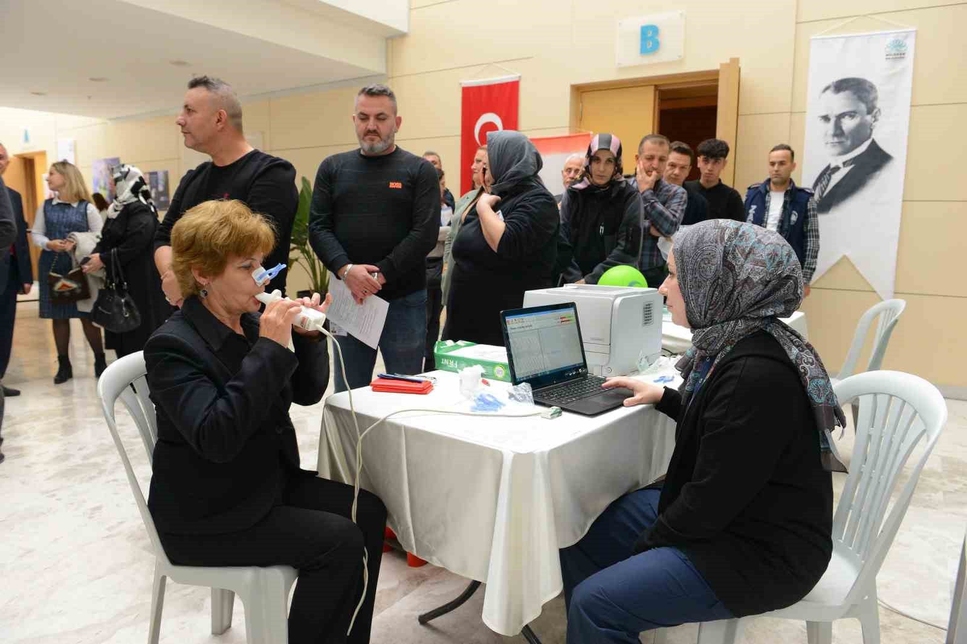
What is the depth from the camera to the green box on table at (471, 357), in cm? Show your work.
Edge pixels: (434, 353), (508, 364)
Real size across the view ≈ 24.3 cm
Apparent size = √((508 − 434)² + (364 − 353)²) = 75 px
Focal length ≈ 650 px
Distance from the camera = focal length × real size / apparent size = 650 × 24.3 / 75 = 210.6 cm
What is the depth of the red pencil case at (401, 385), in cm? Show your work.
Edge pixels: (370, 384), (433, 387)
Real size across the view ≈ 18.0 cm
Apparent size = √((433 − 370)² + (387 − 384)²) = 63 px
Distance from the camera = focal length × real size / apparent size = 650 × 18.0 / 63 = 185.7 cm
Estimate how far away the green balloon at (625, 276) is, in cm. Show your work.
Edge pixels: (597, 281), (647, 285)
Real size across the view ≈ 19.3 cm
Apparent size = √((647 − 597)² + (285 − 281)²) = 50 px
Distance from the camera = focal length × real size / apparent size = 650 × 19.3 / 50 = 250.9 cm
